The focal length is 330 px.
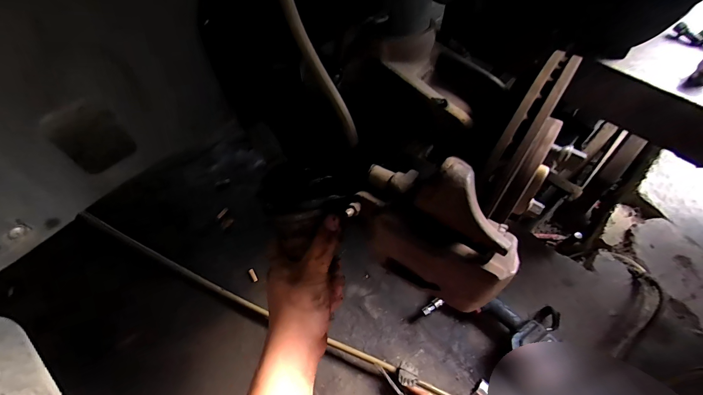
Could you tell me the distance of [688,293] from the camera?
847 mm

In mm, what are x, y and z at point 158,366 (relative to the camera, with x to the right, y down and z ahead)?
(-389, 340, 655)

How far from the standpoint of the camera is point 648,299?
2.591 feet

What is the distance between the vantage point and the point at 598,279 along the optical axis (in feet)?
2.60

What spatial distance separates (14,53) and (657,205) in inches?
60.01

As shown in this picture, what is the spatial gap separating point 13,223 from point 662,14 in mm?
789

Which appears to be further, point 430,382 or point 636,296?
point 636,296

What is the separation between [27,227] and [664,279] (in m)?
1.28

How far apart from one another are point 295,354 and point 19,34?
1.078 feet

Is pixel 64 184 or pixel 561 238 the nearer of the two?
pixel 64 184

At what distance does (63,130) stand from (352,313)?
590mm

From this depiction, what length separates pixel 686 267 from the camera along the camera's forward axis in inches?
35.68

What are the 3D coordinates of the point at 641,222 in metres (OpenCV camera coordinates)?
(0.871, 0.074, 0.982)

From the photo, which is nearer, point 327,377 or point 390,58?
point 390,58

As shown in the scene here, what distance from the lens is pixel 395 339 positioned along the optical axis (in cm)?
67.8

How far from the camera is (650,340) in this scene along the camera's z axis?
2.312 ft

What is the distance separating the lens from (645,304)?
0.78 metres

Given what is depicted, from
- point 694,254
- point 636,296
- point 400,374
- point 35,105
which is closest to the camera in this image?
point 35,105

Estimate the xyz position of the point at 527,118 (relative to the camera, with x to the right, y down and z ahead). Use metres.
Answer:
(0.129, -0.058, 0.240)

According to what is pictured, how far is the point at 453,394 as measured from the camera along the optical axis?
629 mm

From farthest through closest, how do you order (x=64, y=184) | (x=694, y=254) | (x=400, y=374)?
(x=694, y=254), (x=400, y=374), (x=64, y=184)

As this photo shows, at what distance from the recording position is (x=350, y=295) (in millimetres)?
749

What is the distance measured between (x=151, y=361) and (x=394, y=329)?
1.654ft
